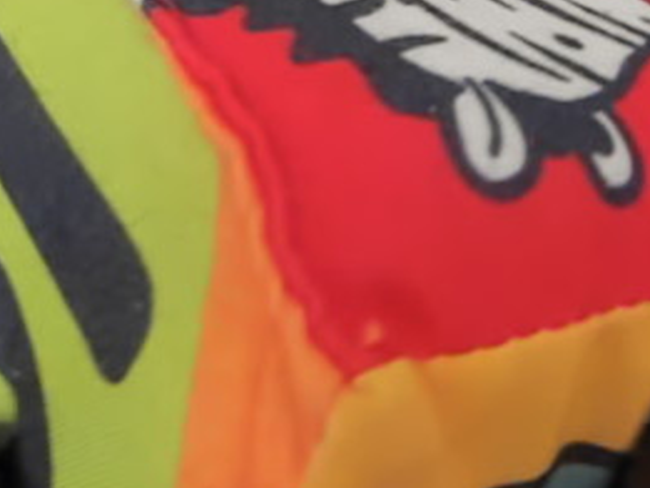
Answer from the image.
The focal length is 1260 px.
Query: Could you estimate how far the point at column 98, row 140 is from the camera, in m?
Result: The point at column 98, row 140 appears at a camera distance of 0.089 m.
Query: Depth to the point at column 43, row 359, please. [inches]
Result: In this image, the depth of the point at column 43, row 359 is roughly 3.7 in.
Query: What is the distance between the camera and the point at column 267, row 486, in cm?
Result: The camera sees the point at column 267, row 486 at a depth of 7.5 cm.
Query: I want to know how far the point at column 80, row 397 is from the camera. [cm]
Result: From the lens, the point at column 80, row 397 is about 9.0 cm away.
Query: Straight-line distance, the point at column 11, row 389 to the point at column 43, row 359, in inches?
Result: The straight-line distance between the point at column 11, row 389 and the point at column 43, row 359 is 0.2 in.
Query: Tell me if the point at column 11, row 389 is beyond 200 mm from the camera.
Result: No.
